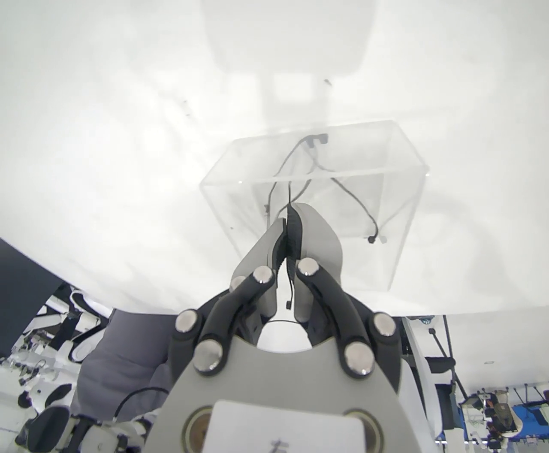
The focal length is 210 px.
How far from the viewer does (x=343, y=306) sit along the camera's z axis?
0.235 feet

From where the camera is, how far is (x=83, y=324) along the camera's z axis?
2.061 metres

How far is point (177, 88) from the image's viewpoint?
0.103 metres

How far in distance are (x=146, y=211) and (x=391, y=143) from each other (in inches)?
7.71

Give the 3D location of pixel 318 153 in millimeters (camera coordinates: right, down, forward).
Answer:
(22, -37, 119)

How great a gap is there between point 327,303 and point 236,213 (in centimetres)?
11.0

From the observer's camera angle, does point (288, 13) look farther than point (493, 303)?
No

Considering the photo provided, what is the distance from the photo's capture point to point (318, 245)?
100 mm

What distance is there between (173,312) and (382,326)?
41.2 centimetres

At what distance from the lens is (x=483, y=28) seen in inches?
2.77

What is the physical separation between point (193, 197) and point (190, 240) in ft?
0.199

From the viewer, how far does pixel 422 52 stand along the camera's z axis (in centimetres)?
8.0

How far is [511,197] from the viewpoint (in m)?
0.118

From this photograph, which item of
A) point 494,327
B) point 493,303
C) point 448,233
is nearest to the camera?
point 448,233

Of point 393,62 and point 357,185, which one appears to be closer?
point 393,62

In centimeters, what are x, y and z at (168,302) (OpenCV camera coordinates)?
(-19.4, 14.6, 34.2)

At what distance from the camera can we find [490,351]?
7.172 ft
